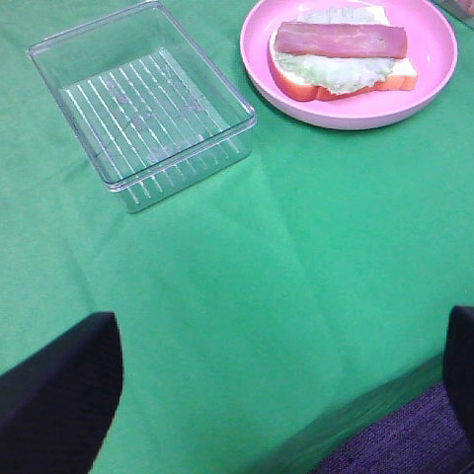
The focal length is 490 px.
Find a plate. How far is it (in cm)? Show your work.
Position in the image: (374, 109)
Endpoints: (244, 64), (455, 64)
Apparent size = 455 - 244 = 211 px
Actual size: about 19.9 cm
Depth = focal length * actual size / apparent size = 490 * 19.9 / 211 = 46.2 cm
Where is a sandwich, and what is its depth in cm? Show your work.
Position in the image: (335, 53)
Endpoints: (268, 61), (407, 44)
Apparent size = sqrt((407 - 268)^2 + (61 - 44)^2) = 140 px
Actual size: about 13.5 cm
Depth = focal length * actual size / apparent size = 490 * 13.5 / 140 = 47.2 cm
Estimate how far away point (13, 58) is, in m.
0.51
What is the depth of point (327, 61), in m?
0.47
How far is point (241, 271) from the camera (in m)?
0.38
